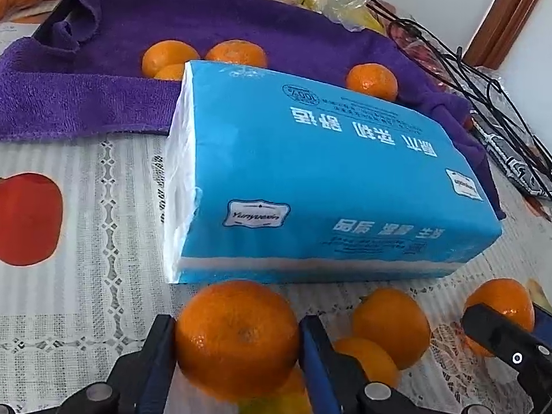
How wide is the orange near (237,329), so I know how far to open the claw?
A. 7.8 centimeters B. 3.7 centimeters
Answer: B.
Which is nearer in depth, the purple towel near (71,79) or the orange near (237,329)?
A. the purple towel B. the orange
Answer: B.
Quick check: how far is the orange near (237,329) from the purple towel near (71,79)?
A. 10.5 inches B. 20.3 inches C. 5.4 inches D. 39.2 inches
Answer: C.
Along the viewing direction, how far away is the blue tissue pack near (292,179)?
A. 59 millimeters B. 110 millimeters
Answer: B.
